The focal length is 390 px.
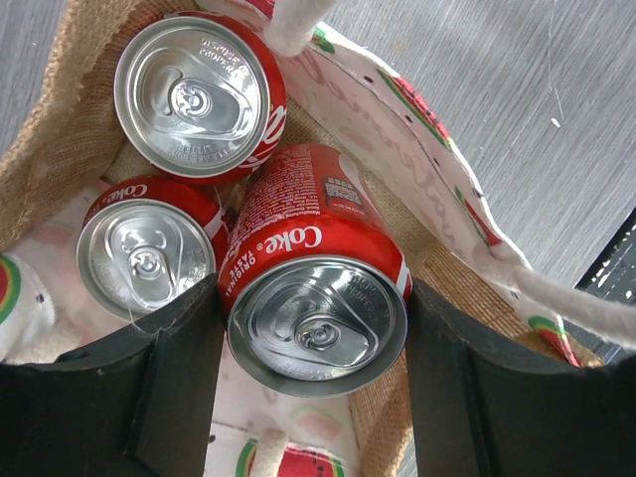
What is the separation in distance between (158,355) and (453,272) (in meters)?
0.189

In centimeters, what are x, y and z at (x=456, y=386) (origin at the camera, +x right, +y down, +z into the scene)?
(3.0, 3.1, 8.3)

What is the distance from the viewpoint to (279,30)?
10.9 centimetres

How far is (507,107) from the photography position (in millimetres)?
259

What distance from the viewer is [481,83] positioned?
25.3cm

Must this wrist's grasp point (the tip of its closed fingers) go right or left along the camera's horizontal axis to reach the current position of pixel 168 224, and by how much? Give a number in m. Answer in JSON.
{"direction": "left", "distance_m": 0.055}

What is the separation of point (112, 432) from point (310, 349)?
2.54 inches

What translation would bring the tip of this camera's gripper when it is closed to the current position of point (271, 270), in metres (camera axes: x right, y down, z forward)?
(-0.010, -0.009, -0.042)

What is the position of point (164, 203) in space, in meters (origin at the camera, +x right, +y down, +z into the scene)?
(-0.058, -0.014, 0.146)

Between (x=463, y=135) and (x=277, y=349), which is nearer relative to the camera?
(x=277, y=349)

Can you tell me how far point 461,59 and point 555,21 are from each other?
63 mm

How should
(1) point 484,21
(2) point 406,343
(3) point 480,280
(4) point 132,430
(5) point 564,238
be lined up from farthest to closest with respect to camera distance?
(5) point 564,238, (1) point 484,21, (3) point 480,280, (2) point 406,343, (4) point 132,430

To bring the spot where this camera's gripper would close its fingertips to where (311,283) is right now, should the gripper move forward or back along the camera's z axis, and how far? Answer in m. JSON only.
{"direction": "back", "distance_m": 0.038}

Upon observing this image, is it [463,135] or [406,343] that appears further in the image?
[463,135]

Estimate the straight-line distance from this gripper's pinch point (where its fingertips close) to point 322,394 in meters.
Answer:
0.040

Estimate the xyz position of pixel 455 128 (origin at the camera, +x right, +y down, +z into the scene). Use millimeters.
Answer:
(93, -75, 261)

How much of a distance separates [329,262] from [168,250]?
0.076 meters

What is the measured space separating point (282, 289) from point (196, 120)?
7.2cm

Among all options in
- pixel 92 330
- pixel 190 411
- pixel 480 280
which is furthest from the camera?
pixel 480 280

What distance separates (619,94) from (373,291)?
267 millimetres

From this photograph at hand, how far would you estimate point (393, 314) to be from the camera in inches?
4.68

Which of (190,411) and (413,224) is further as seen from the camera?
(413,224)

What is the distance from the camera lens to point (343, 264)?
0.357ft

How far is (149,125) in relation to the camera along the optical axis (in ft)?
0.452

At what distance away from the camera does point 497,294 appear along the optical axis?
185mm

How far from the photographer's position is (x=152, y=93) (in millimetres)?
135

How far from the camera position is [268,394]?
0.193 metres
